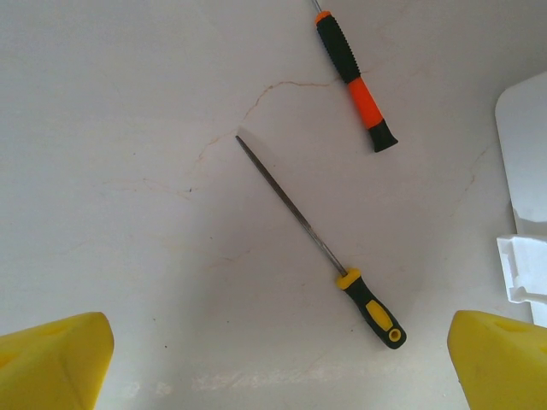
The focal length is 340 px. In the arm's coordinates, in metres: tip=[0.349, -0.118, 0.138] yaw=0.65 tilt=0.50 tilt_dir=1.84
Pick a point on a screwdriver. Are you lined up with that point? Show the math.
Screwdriver: at (377, 315)
Spot straight below the gripper: (240, 263)
Gap right in the image ≈ 0.085 m
Gap up in the image ≈ -0.036 m
Image right, in the arm's axes = (cos(yaw), sin(yaw)) = (cos(0.65), sin(0.65)) = (0.796, 0.605)
Image up, in the arm's axes = (-sin(yaw), cos(yaw)) = (-0.605, 0.796)
Move = gap right × image right + gap up × image up = 0.085 × (0.796, 0.605) + (-0.036) × (-0.605, 0.796) = (0.089, 0.023) m
Target = tip + move = (0.349, -0.118) + (0.089, 0.023) = (0.438, -0.095) m
Distance to move = √(0.089² + 0.023²) = 0.092 m
Lined up (within 0.02 m)? 0.092 ≥ 0.02, so no
